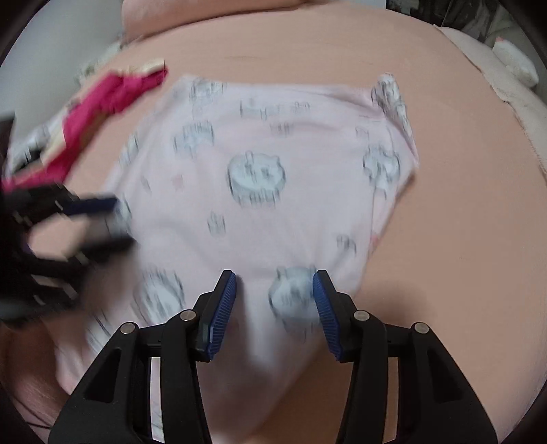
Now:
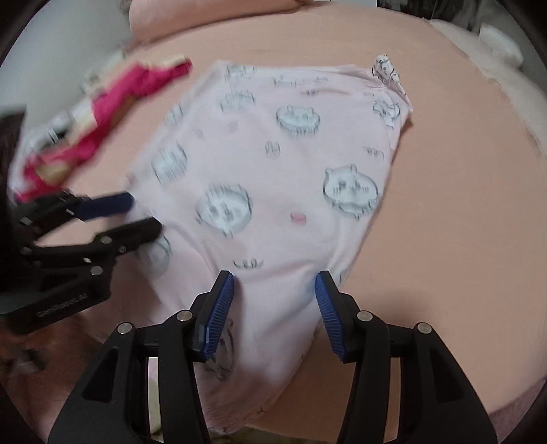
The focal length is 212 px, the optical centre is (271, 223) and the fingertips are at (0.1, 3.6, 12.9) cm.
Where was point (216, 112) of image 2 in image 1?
[168, 153]
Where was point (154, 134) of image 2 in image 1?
[108, 174]
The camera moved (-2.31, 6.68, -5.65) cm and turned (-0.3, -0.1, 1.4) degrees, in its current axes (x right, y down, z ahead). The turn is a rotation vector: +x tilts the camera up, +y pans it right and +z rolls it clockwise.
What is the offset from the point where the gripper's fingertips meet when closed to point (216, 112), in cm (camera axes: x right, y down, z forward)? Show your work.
Match in image 1: (168, 153)
Lens distortion: large, but it has little effect on this depth
Corrected for the turn = (168, 153) rotated by (0.3, 0.1, -1.4) degrees = (167, 154)
Parallax in x = 167 − 216 = -49 px
Pixels from centre = 167 − 271 = -104 px
Depth = (focal length × move right − pixels from centre × move ahead) / parallax = (212 × (-2.31) − (-104) × (-5.65)) / (-49) = (-489.72 − 587.6) / (-49) = -1077.32 / (-49) = 22.0 cm
Right of the camera ≈ -6.4 cm
Down from the camera ≈ -13.2 cm
Offset = (right, down, depth) − fingertips = (-6.4, -13.2, 22.0) − (0.1, 3.6, 12.9) = (-6.5, -16.8, 9.1) cm
Between the fingers? no
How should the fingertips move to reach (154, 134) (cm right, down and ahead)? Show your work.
Match in image 1: (108, 174)
Lens distortion: too large to triangulate
Depth ≈ 23.1 cm
Right of the camera ≈ -15.5 cm
Down from the camera ≈ -11.8 cm
Offset = (right, down, depth) − fingertips = (-15.5, -11.8, 23.1) − (0.1, 3.6, 12.9) = (-15.6, -15.4, 10.2) cm
Between the fingers? no
